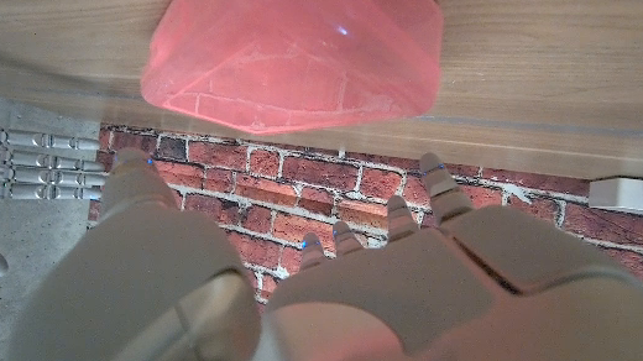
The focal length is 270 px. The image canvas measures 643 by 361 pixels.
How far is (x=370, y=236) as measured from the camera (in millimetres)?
612

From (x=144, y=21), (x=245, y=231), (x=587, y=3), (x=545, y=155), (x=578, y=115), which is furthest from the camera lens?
(x=245, y=231)

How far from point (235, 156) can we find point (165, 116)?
0.604 feet

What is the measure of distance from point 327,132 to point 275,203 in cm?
26.5

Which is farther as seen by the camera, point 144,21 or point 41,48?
point 41,48

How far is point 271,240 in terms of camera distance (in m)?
0.67

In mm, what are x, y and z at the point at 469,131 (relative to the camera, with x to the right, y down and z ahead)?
(191, -58, 360)

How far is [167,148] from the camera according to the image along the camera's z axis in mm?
780

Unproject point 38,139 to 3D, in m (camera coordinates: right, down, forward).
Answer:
(-0.372, -0.050, 0.354)

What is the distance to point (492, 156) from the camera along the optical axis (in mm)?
465

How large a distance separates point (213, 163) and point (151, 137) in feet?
0.72

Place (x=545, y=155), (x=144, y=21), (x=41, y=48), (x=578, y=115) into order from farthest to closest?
(x=545, y=155) > (x=41, y=48) > (x=578, y=115) > (x=144, y=21)

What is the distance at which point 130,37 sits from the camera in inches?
10.27

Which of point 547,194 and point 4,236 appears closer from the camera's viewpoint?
point 547,194

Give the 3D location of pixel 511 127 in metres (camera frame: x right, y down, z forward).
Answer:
(0.219, -0.056, 0.323)

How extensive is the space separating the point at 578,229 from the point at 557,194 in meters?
0.07

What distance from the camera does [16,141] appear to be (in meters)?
0.34

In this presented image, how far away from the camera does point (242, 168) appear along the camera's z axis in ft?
2.35

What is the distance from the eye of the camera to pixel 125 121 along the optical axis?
0.76m

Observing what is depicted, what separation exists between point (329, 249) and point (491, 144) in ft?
1.24

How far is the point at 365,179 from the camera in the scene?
62.5 cm

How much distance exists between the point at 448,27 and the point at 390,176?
0.45 metres
